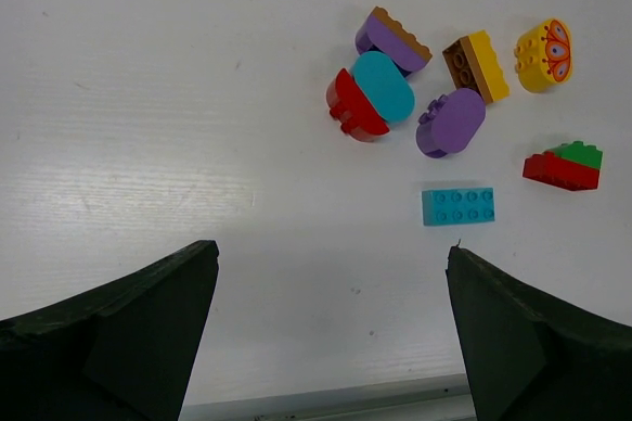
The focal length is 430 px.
Suppose the red studded plastic brick near (547, 169) gets bumped leftward in the photo. Does that move it toward the centre? -> Yes
Which way must the camera pan, right or left, for the red studded plastic brick near (547, 169) to arrive at the middle of the frame? -> Right
Does moving the cyan rectangular studded brick near (456, 205) leftward, as the camera sees it, eat into the gap between it and the green brick near (587, 154)? -> No
Which way would a fan aimed from the green brick near (587, 154) at the cyan rectangular studded brick near (456, 205) push the air, right or left as seen by the camera? -> Left
